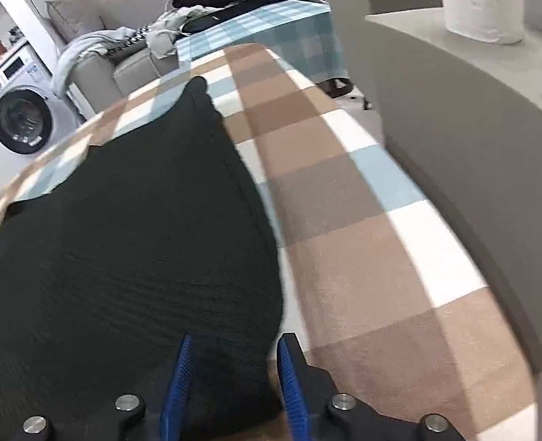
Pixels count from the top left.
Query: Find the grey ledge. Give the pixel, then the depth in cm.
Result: (490, 180), 21.9 cm
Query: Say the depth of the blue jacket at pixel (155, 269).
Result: No blue jacket in view.
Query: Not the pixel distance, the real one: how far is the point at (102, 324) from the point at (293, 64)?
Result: Approx. 111.9 cm.
